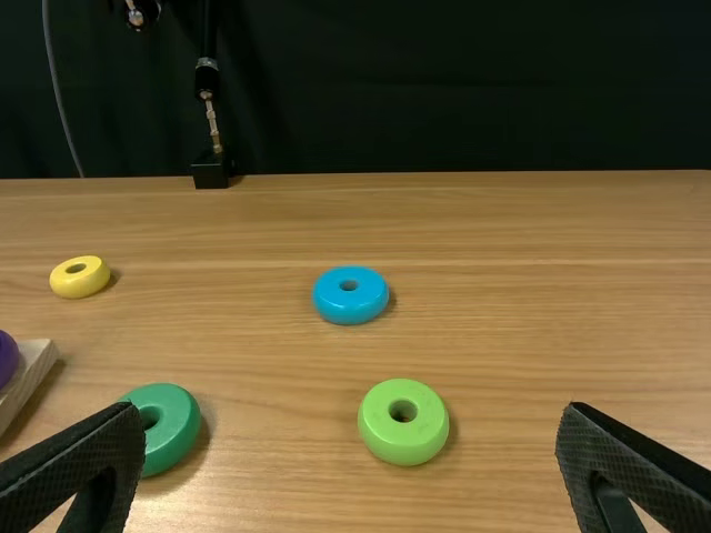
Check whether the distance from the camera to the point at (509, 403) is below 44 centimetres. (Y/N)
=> Y.
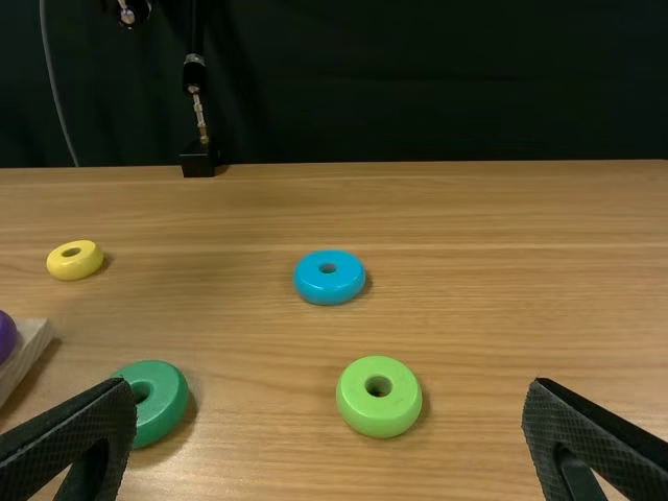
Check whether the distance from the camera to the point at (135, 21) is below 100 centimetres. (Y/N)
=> Y.
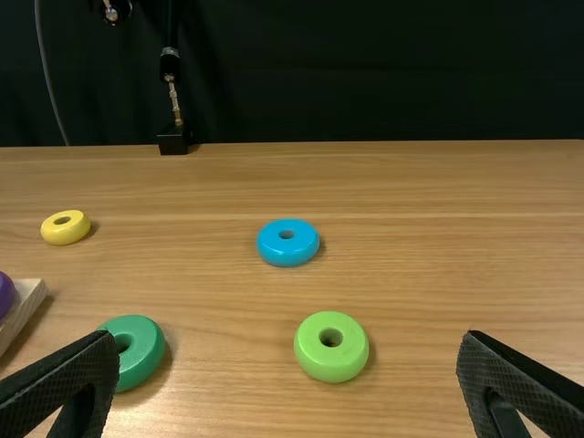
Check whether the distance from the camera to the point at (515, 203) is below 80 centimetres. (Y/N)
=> Y.
